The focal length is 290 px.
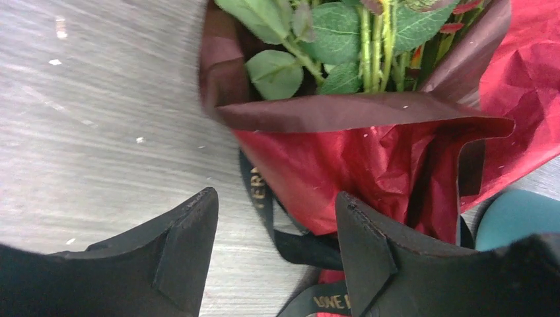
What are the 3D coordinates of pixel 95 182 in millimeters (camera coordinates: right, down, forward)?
(-108, 13, 165)

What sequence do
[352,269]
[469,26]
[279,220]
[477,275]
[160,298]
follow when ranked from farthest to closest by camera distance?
[279,220] > [469,26] > [352,269] > [160,298] > [477,275]

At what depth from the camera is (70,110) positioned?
0.153 m

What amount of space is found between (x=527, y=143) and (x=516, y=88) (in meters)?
0.032

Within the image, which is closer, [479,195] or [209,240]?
[209,240]

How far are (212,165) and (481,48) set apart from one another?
161mm

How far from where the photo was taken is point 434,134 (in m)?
0.176

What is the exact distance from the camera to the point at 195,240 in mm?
108

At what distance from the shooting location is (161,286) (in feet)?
0.256

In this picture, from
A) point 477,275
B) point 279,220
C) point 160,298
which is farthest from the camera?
point 279,220

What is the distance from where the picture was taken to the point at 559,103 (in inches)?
5.94

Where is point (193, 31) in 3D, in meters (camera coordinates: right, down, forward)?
(-0.051, -0.076, 0.166)

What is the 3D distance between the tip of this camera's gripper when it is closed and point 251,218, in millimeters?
69

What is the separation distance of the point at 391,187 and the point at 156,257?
13.6cm

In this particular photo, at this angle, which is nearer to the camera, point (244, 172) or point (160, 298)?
point (160, 298)

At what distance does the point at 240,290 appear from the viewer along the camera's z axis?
22.2 centimetres

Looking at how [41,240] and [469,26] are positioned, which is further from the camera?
[41,240]

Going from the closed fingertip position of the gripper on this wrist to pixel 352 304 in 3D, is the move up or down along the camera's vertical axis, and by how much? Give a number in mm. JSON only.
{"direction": "down", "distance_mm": 39}

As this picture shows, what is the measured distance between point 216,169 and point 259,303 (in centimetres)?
12.0

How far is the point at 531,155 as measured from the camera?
15.8 centimetres

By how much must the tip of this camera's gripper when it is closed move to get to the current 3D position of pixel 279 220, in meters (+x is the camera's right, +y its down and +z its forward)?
(0.002, 0.028, 0.071)

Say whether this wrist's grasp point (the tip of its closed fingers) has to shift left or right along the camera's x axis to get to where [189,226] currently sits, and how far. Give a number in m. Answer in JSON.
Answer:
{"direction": "left", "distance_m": 0.029}

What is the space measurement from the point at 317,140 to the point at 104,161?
0.405 ft

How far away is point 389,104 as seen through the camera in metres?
0.136

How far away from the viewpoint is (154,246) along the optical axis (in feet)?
0.245

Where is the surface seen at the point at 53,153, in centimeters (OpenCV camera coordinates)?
(-12.4, -0.4, 15.4)

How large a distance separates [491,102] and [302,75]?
0.113 metres
